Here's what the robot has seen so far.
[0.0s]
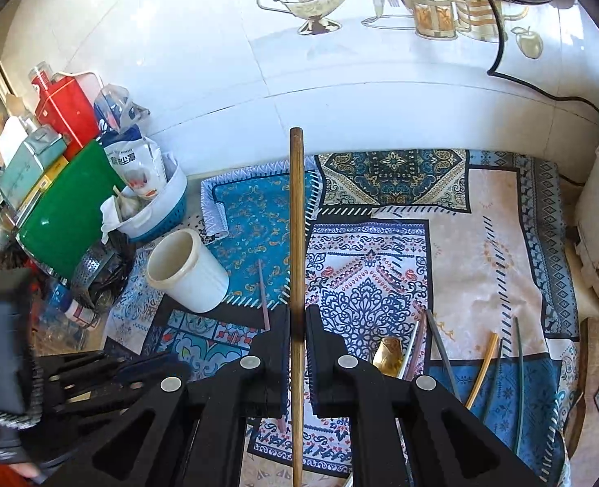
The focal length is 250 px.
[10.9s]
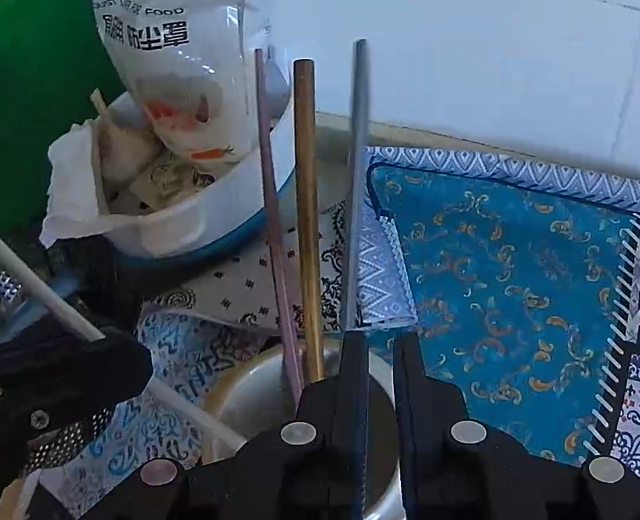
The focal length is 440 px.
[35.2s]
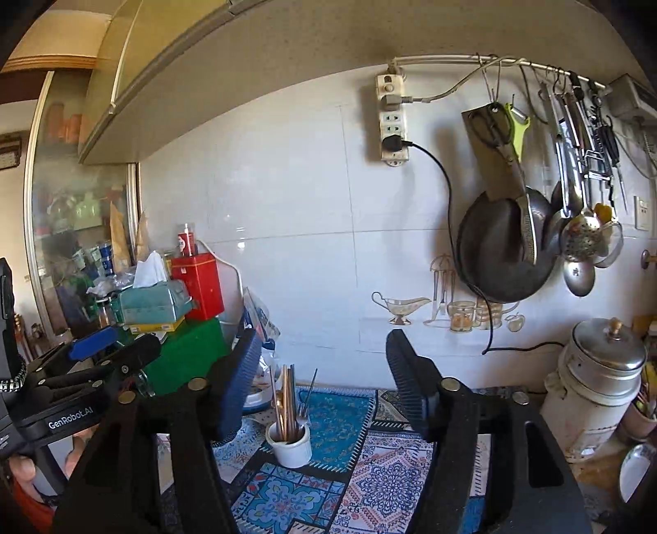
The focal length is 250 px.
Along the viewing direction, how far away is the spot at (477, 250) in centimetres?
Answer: 38.6 centimeters
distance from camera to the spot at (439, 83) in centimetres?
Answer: 37.6 centimeters
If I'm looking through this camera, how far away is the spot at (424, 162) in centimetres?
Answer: 44.9 centimeters
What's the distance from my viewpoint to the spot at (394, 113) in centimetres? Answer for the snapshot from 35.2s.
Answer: 41.3 centimeters
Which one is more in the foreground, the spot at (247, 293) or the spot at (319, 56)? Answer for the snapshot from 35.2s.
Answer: the spot at (319, 56)
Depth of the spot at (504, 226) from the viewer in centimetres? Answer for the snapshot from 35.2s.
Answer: 34.8 centimeters
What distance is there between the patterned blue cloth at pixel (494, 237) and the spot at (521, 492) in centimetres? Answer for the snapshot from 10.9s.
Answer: 26.7 centimeters
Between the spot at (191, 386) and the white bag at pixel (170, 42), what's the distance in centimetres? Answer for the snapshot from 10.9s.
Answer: 21.9 centimeters
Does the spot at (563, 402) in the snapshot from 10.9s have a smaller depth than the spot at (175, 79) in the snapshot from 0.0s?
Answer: yes
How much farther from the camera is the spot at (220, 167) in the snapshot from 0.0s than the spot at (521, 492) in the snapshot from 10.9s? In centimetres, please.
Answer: 41.5 centimeters
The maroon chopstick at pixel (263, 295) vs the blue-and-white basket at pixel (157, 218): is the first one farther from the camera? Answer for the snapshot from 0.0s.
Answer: no
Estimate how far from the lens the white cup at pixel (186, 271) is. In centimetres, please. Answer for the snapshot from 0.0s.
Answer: 27.0 centimeters
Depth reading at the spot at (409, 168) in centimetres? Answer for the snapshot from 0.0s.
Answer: 34.8 centimeters
